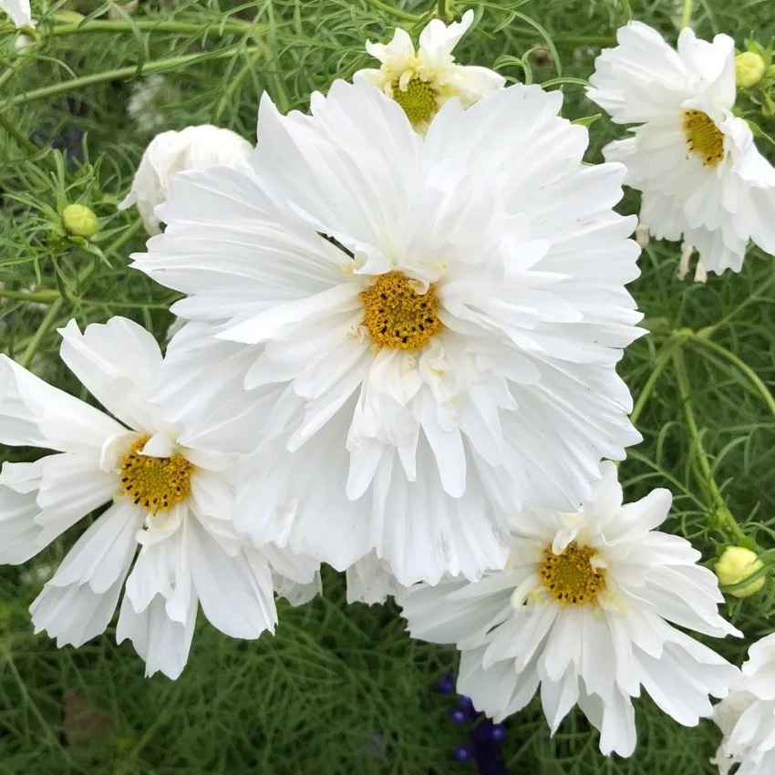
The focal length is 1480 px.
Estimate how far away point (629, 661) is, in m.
0.269
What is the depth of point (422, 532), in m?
0.231
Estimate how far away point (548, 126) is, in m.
0.220
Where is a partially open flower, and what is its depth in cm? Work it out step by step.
Pixel: (428, 70)
Edges: (359, 70), (503, 77)
Span in pixels = √((503 − 359)² + (77 − 70)²) = 144 px
Real span ≈ 2.6 cm
Depth = focal length × real span ÷ span in pixels = 1480 × 2.6 ÷ 144 = 26.7 cm
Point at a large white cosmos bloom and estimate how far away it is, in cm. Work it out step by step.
Pixel: (404, 325)
Edges: (356, 559), (448, 103)
Span in pixels = √((448 − 356)² + (559 − 103)²) = 465 px
Real span ≈ 7.0 cm
Depth = focal length × real span ÷ span in pixels = 1480 × 7.0 ÷ 465 = 22.3 cm
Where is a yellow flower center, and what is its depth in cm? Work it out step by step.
Pixel: (400, 313)
Edges: (370, 285), (429, 339)
Span in pixels = √((429 − 370)² + (339 − 285)²) = 80 px
Real span ≈ 1.2 cm
Depth = focal length × real span ÷ span in pixels = 1480 × 1.2 ÷ 80 = 22.2 cm
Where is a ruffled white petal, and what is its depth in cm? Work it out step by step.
Pixel: (116, 367)
Edges: (74, 320), (158, 426)
Span in pixels = √((158 − 74)² + (426 − 320)²) = 135 px
Real span ≈ 2.3 cm
Depth = focal length × real span ÷ span in pixels = 1480 × 2.3 ÷ 135 = 25.2 cm
